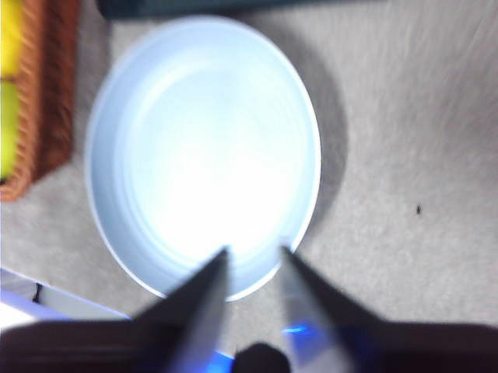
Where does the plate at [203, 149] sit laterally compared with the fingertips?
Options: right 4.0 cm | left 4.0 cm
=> left 4.0 cm
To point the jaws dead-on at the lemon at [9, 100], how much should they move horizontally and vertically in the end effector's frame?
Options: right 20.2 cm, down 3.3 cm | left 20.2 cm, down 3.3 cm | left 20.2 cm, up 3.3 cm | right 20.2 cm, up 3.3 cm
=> left 20.2 cm, up 3.3 cm
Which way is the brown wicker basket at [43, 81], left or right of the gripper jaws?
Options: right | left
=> left
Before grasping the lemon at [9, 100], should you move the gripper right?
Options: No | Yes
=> No
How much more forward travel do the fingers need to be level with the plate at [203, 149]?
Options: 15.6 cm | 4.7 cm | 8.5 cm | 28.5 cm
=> 15.6 cm
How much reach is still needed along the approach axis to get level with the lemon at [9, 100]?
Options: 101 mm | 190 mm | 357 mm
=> 190 mm
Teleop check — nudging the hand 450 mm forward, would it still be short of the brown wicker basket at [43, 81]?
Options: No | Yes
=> No
